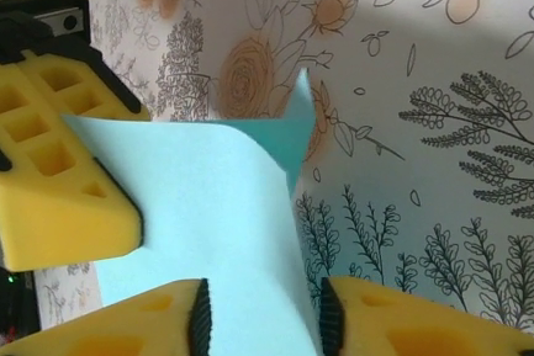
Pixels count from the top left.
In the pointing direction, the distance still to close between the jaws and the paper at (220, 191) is 22 millimeters.
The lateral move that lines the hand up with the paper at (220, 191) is 10 millimeters left.
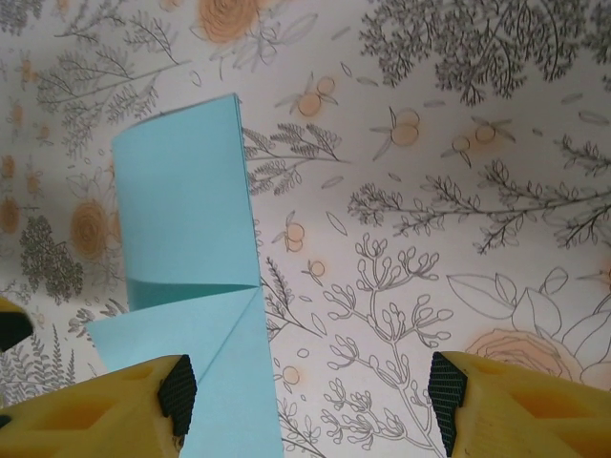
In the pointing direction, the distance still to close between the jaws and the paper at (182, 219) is 125 millimeters.
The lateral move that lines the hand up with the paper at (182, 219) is 72 millimeters left.
